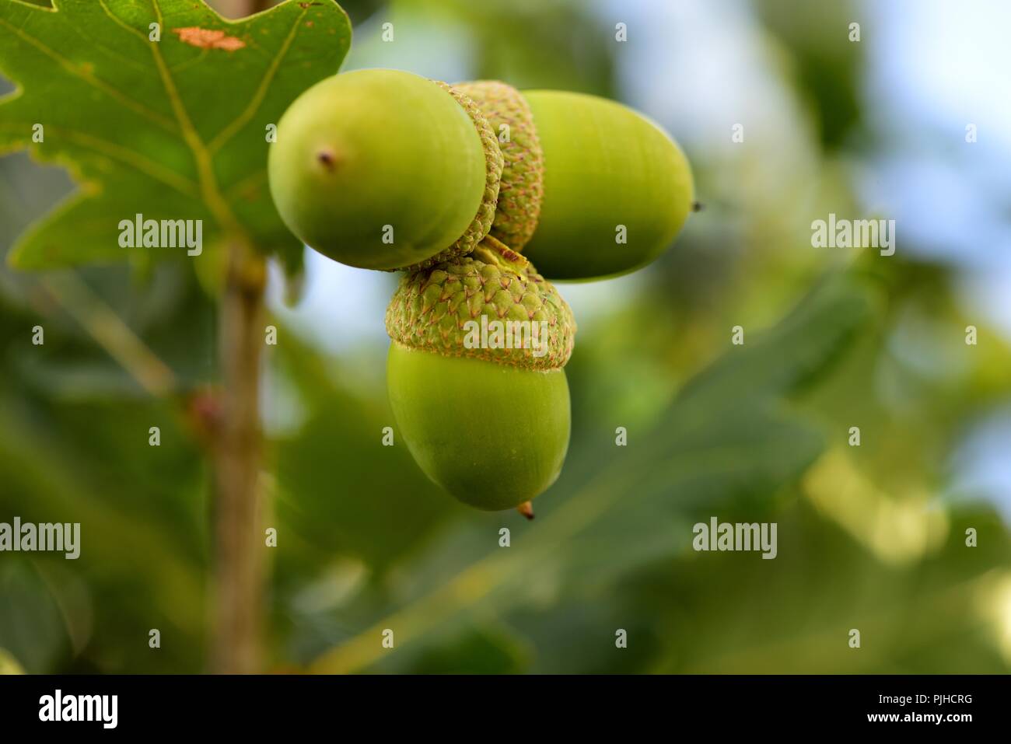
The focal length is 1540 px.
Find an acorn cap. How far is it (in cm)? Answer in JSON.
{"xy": [484, 310], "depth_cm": 11.9}
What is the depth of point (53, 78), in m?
0.140
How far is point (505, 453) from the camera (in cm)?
11.9
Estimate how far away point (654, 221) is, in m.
0.134
